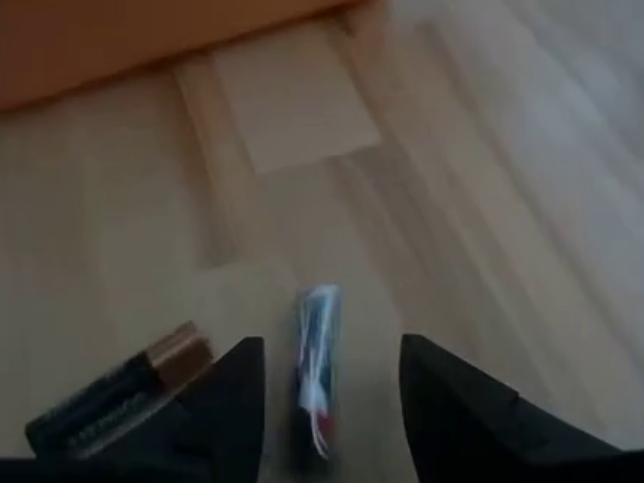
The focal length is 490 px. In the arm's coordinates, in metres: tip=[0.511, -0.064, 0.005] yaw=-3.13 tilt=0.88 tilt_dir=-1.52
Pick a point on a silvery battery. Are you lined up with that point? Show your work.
Silvery battery: at (314, 371)
Where the gripper would land if lowered vertically: (319, 362)
Offset right in the picture ≈ -0.001 m
Offset up in the picture ≈ -0.002 m
Picture right, in the arm's axes = (cos(yaw), sin(yaw)) = (cos(-3.13), sin(-3.13)) = (-1.000, -0.012)
Picture up, in the arm's axes = (-sin(yaw), cos(yaw)) = (0.012, -1.000)
Move = offset right * picture right + offset up * picture up = -0.001 * (-1.000, -0.012) + (-0.002) * (0.012, -1.000) = (0.001, 0.002) m
Goal = tip + move = (0.511, -0.064) + (0.001, 0.002) = (0.512, -0.062) m
Distance to move = sqrt(0.001^2 + 0.002^2) = 0.002 m
Lined up (within 0.02 m)? 0.002 < 0.02, so yes
